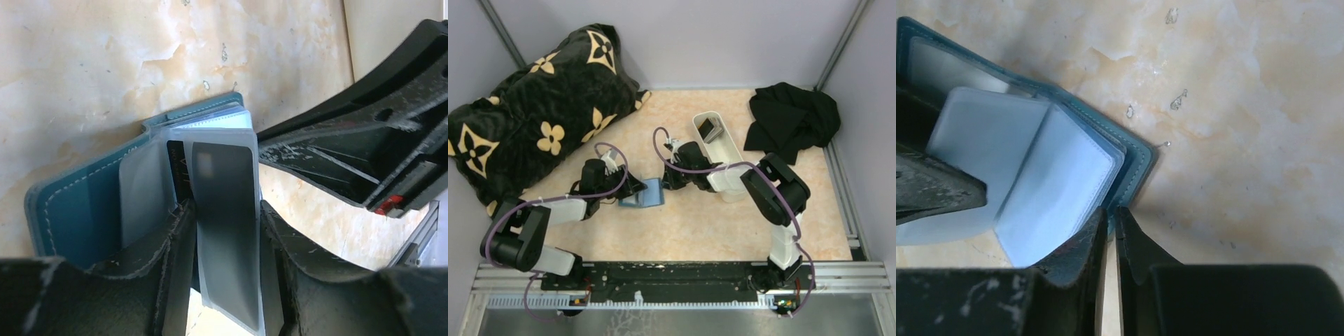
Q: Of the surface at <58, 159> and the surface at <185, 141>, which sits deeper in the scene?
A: Of the surface at <58, 159> and the surface at <185, 141>, the more remote from the camera is the surface at <185, 141>.
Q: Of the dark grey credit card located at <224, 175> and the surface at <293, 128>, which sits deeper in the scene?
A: Of the dark grey credit card located at <224, 175> and the surface at <293, 128>, the more remote from the camera is the surface at <293, 128>.
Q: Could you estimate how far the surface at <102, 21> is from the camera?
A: Looking through the camera, the surface at <102, 21> is about 0.133m away.
